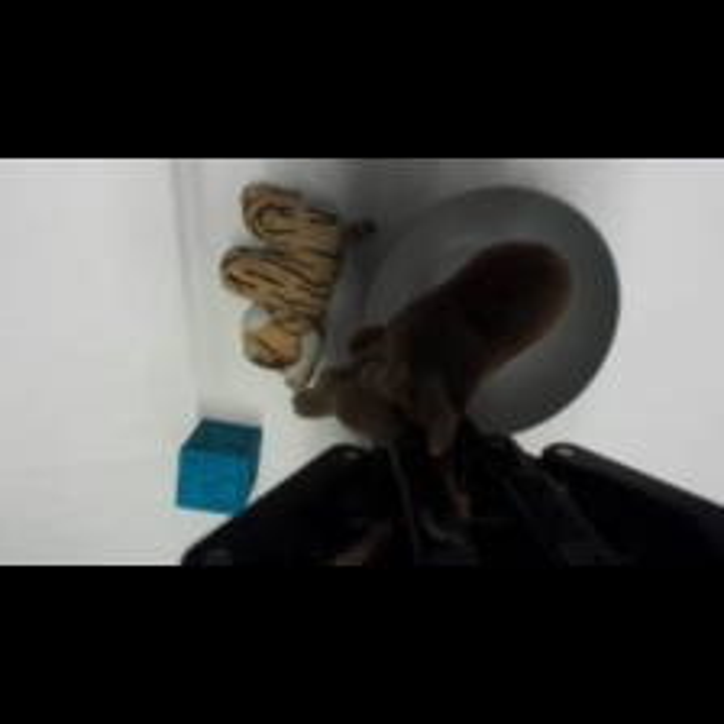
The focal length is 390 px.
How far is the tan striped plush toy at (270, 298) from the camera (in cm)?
28.4
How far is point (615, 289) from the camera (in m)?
0.27
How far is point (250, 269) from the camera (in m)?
0.25
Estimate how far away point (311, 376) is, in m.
0.31
